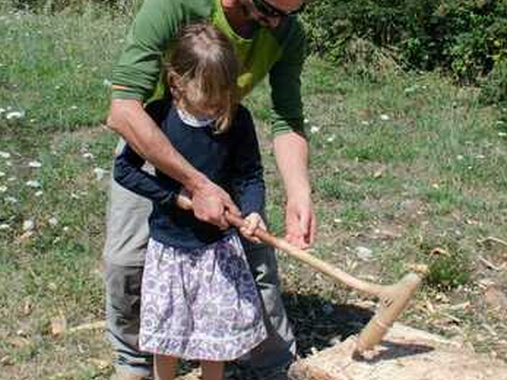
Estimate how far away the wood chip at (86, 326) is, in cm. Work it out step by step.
Endpoints: (68, 329), (105, 324)
Actual size ≈ 16.3 cm
Size in the image = sqrt((105 - 68)^2 + (329 - 324)^2) = 37 px
Focal length ≈ 930 px
Depth = focal length * actual size / size in the image = 930 * 16.3 / 37 = 409.7 cm
